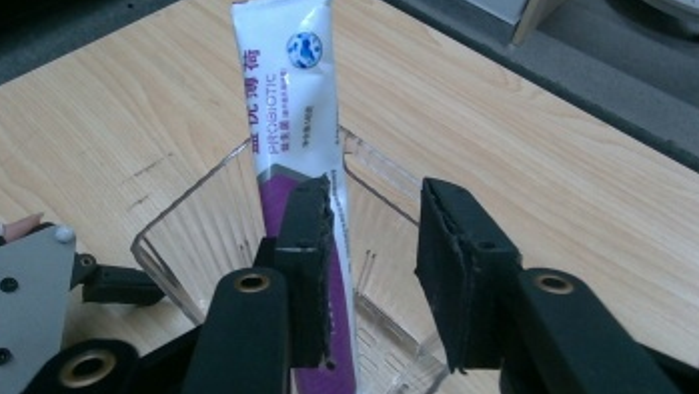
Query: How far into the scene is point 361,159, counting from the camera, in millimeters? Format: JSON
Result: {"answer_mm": 177}
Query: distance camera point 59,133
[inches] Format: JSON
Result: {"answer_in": 12.0}
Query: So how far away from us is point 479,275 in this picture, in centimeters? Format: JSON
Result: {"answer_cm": 7.5}
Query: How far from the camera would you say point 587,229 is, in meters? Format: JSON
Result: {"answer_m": 0.301}
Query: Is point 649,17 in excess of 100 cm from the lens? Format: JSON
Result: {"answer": true}
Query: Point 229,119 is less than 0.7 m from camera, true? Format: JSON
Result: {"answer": true}
